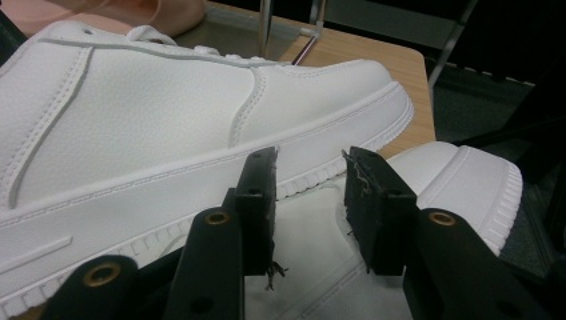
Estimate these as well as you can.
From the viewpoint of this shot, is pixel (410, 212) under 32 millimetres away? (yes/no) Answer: no
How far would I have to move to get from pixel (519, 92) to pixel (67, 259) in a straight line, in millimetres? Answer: about 2375 millimetres
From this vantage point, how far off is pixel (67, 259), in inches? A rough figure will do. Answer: about 4 inches
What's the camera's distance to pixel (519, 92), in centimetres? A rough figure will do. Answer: about 182 centimetres
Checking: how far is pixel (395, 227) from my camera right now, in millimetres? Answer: about 76 millimetres
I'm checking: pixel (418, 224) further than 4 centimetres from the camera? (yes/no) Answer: yes
